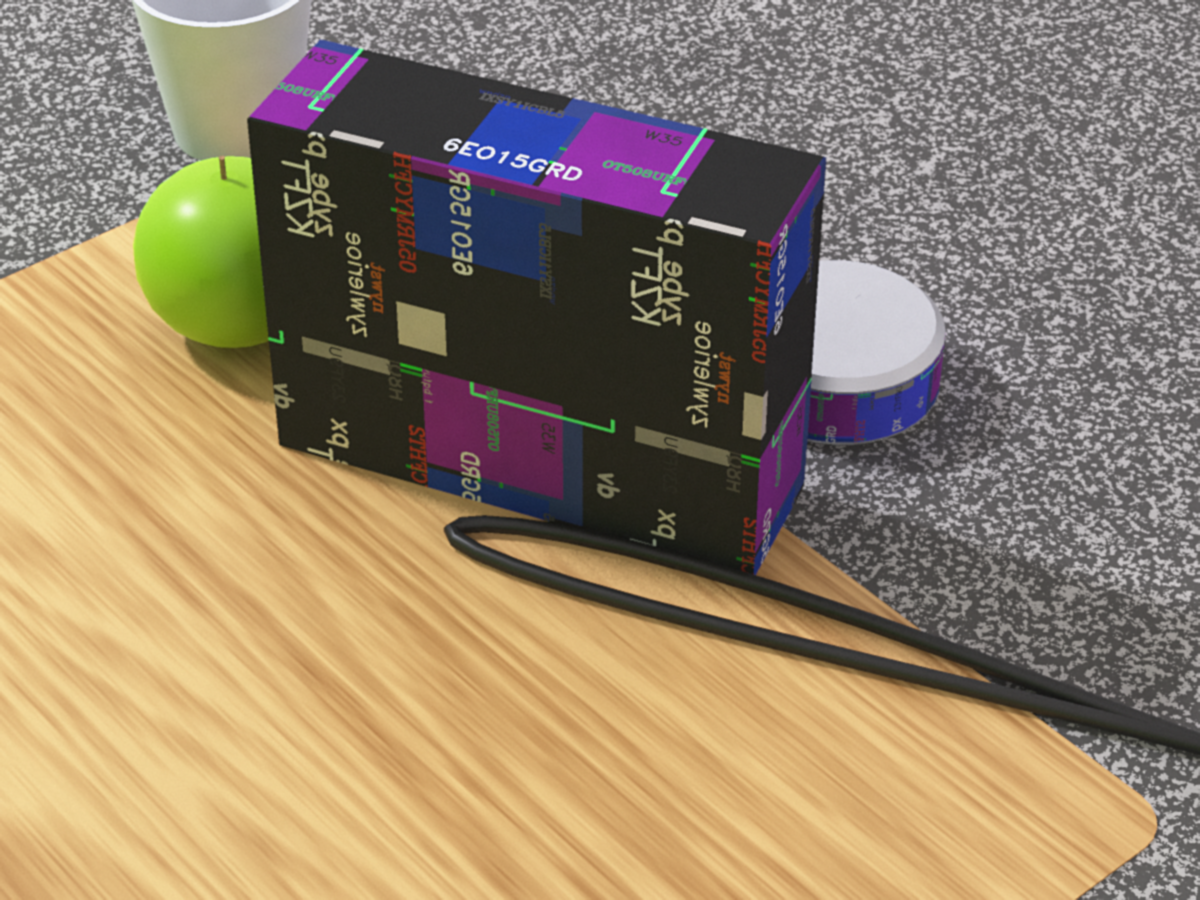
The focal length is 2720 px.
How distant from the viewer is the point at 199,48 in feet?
3.884

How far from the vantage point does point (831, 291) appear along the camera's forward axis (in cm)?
110.7

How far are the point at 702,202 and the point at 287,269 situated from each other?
0.173m

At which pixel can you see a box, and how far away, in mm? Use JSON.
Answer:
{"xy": [539, 300], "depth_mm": 982}

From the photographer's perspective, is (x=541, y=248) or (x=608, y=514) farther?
(x=608, y=514)

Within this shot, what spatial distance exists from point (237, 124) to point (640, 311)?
32.2 centimetres

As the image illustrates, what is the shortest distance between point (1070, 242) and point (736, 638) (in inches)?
11.62

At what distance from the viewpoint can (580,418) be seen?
101.0 centimetres

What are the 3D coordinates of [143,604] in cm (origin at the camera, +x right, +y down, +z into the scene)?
(-17.1, 5.8, 101.7)

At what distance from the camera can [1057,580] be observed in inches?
40.51

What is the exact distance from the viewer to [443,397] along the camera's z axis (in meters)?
1.032

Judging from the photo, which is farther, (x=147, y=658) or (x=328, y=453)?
(x=328, y=453)

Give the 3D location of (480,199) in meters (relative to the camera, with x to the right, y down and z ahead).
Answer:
(-0.042, -0.089, 0.963)

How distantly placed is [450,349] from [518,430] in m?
0.041

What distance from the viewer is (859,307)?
43.28 inches

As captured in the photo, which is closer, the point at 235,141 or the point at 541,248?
the point at 541,248

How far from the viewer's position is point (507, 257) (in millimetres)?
975

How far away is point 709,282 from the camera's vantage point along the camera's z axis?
37.23 inches
